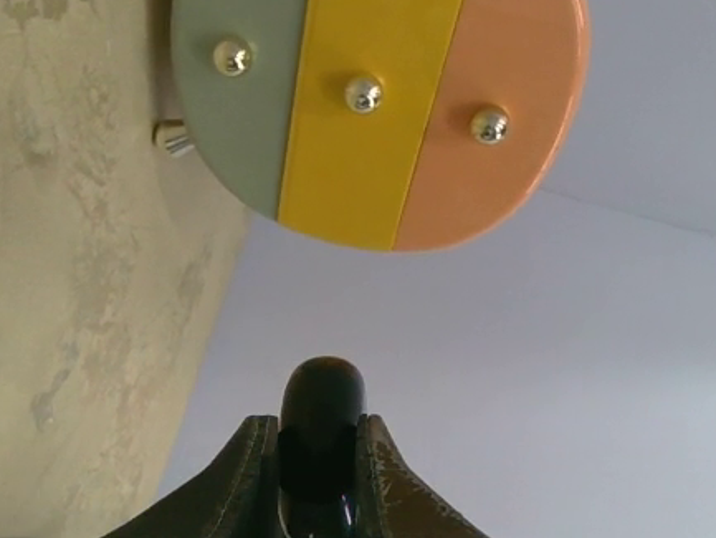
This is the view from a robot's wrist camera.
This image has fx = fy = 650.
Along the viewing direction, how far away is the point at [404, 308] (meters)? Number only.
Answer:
0.815
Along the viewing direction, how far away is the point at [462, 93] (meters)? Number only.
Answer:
0.369
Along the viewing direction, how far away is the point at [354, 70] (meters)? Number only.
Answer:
0.370
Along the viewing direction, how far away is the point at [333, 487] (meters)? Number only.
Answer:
0.138
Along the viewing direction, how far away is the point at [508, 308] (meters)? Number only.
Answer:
0.830
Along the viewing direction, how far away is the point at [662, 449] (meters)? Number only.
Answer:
0.789
